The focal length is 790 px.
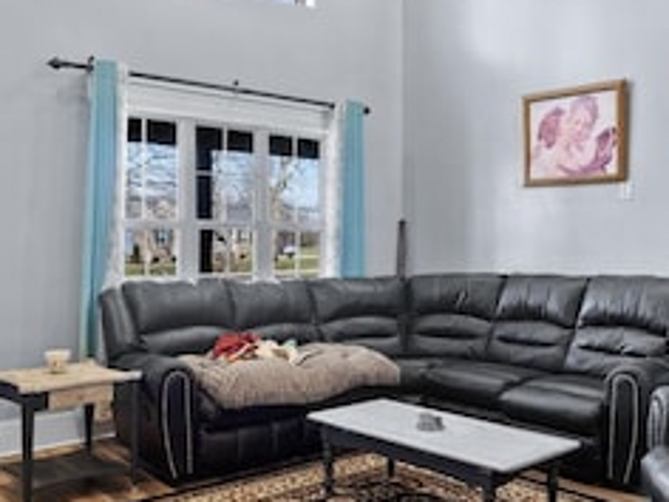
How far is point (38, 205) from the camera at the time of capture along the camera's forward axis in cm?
478

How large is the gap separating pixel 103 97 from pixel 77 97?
0.56 feet

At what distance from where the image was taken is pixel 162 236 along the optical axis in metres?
5.41

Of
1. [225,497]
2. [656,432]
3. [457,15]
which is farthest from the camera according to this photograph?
[457,15]

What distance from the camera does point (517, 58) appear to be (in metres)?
5.64

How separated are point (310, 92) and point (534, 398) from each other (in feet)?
9.99

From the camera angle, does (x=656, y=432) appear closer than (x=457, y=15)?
Yes

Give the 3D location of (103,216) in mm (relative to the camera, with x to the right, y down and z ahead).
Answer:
(-1370, -209, 4880)

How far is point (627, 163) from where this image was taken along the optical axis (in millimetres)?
4927

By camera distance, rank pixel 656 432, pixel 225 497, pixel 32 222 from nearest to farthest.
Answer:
pixel 656 432, pixel 225 497, pixel 32 222

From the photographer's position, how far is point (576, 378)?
4280mm

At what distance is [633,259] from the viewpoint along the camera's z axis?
16.1 ft

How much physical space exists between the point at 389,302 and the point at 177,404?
2082 millimetres

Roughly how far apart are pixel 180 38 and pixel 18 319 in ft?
6.75

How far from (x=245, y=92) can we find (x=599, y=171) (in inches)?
97.8

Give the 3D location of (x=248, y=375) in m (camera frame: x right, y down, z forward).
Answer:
(-0.42, 0.63, 4.03)

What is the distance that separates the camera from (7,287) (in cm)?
468

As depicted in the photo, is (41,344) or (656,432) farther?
(41,344)

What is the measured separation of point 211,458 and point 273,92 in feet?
9.34

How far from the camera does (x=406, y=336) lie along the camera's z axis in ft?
18.3

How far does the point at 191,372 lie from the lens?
391cm

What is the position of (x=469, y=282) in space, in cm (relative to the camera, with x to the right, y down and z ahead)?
(96, 22, 545)

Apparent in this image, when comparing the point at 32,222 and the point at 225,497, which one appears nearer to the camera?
the point at 225,497
